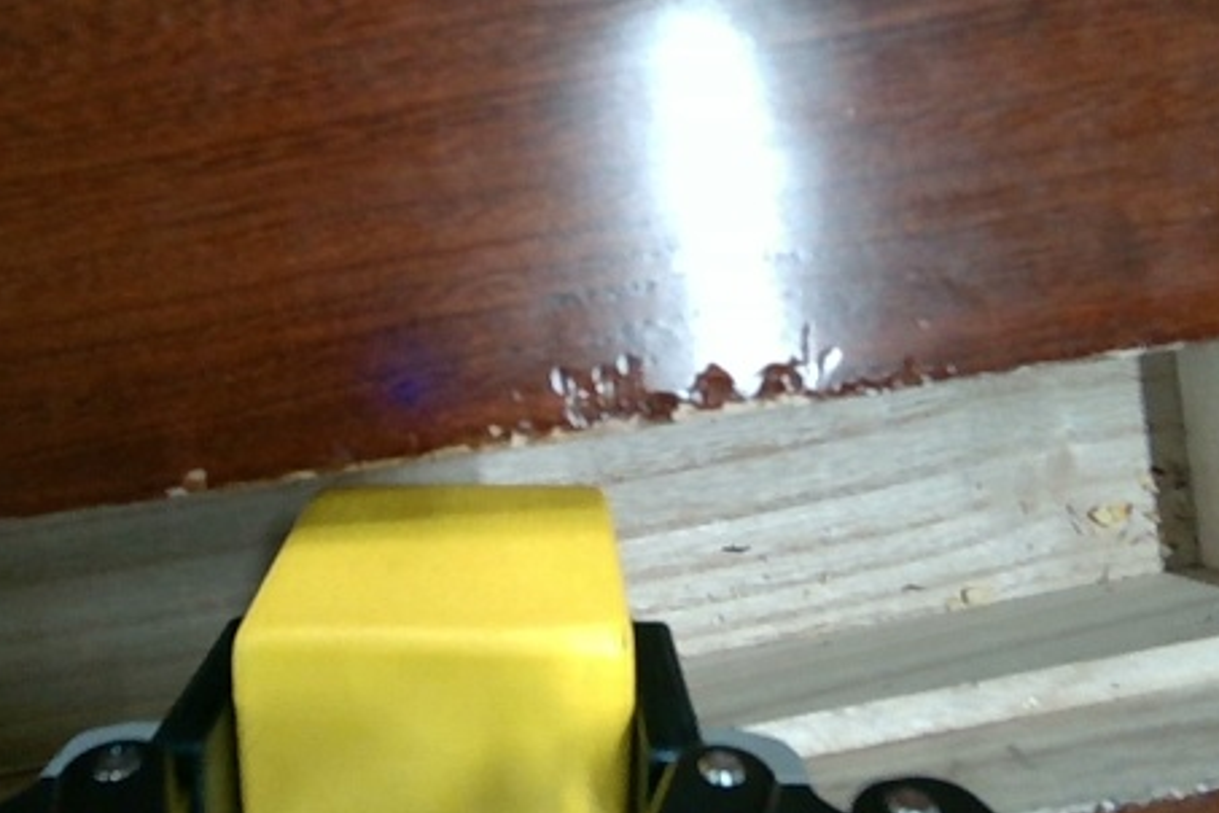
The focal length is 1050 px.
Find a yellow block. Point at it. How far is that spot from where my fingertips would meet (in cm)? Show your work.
Where the fingertips would meet: at (454, 679), depth ≈ 16.4 cm
Yellow block: at (437, 674), depth ≈ 13.0 cm
Ahead = object depth - fingertip depth = 13.0 - 16.4 = -3.4 cm
Right of the fingertips ≈ 0.0 cm
Down from the fingertips ≈ -1.3 cm
Distance = √(ahead² + right² + down²) = √((-3.4)² + 0.0² + (-1.3)²) = 3.6 cm
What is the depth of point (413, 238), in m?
0.154
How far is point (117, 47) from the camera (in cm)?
15.2
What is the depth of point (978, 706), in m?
0.213
